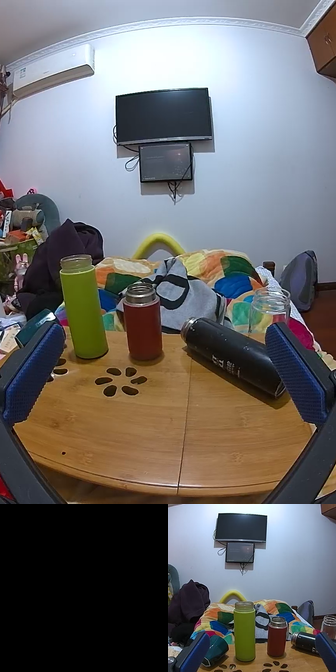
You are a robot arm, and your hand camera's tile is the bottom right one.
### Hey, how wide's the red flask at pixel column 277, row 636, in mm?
About 64 millimetres.

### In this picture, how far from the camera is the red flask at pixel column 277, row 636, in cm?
Looks like 37.1 centimetres.

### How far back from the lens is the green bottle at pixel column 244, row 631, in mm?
The camera is 339 millimetres from the green bottle at pixel column 244, row 631.

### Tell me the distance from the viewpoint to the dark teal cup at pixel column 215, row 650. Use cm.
The depth is 31.9 centimetres.

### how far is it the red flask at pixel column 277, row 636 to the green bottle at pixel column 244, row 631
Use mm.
Straight line: 103 millimetres.

